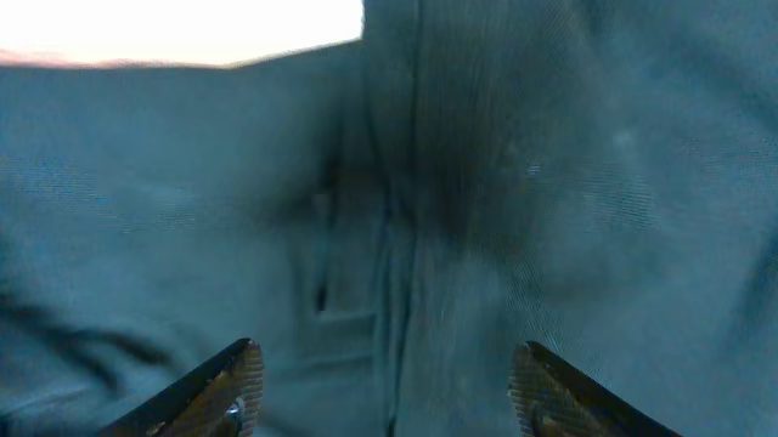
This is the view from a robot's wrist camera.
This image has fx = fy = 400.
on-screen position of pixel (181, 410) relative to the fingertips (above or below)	below
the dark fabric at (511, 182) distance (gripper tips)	3.1 in
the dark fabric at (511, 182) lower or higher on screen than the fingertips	higher
